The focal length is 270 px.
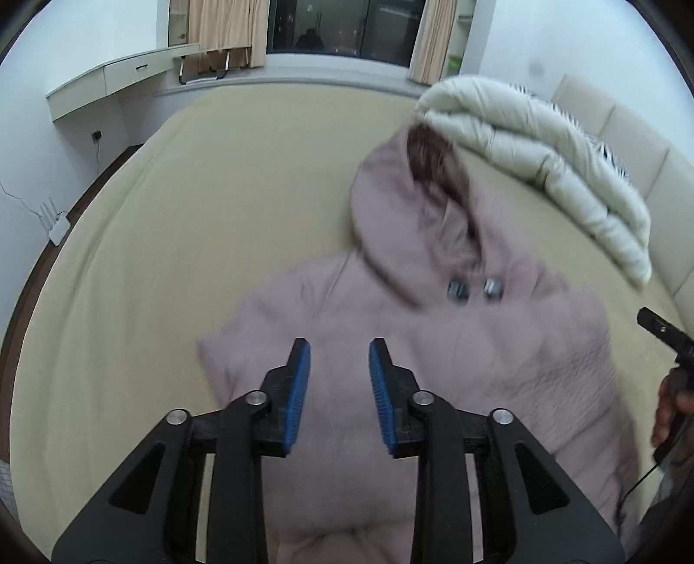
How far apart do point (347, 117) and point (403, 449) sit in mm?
745

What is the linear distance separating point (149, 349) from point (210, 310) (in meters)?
0.066

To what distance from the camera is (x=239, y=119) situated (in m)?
0.542

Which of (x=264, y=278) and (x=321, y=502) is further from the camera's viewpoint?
(x=264, y=278)

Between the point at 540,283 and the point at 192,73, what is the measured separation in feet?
7.833

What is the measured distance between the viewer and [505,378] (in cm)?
17.2

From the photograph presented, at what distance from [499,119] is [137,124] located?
2166 mm

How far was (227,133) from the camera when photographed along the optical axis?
1.557 ft

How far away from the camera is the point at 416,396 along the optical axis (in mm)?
75

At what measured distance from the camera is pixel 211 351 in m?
0.168

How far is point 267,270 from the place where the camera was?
24.9 centimetres

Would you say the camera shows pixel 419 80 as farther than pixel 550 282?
Yes

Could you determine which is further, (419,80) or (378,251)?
(419,80)

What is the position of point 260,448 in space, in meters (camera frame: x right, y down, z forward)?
(-0.022, 0.047, 0.061)

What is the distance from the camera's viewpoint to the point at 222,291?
225mm

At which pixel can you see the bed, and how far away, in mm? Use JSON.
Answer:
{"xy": [173, 216], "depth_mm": 282}

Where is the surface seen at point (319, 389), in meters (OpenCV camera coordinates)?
(-0.013, 0.068, 0.157)

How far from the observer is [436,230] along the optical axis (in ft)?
0.813
